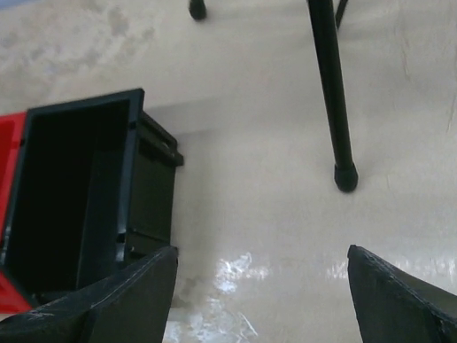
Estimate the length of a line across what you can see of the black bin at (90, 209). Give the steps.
Actual size ≈ 13.3 cm
Edges: (13, 184), (171, 211)
Apparent size = √((171 - 13)² + (211 - 184)²) = 160 px
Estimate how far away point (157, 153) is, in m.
0.305
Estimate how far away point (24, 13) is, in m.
0.479
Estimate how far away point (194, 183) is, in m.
0.333
